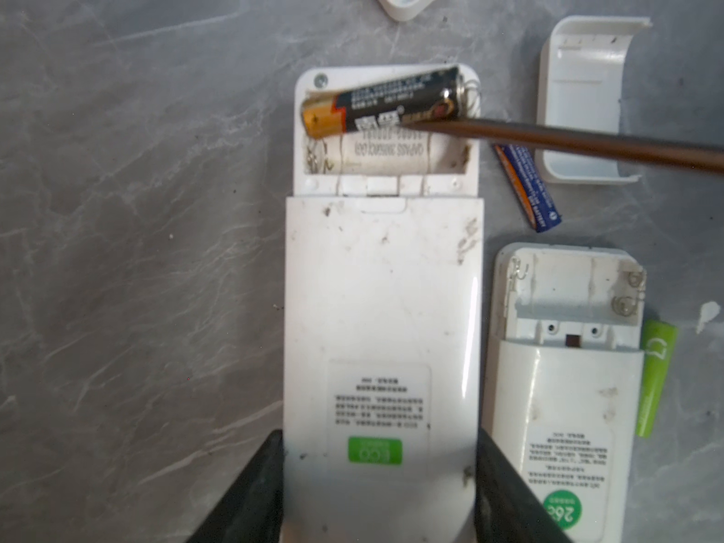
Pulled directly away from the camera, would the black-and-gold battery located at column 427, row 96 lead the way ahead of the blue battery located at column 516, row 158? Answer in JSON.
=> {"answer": "no"}
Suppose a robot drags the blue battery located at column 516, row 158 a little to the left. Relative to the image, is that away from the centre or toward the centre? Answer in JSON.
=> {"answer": "toward the centre"}
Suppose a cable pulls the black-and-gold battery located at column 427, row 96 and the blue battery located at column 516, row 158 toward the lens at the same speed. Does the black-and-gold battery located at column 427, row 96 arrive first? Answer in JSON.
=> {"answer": "yes"}
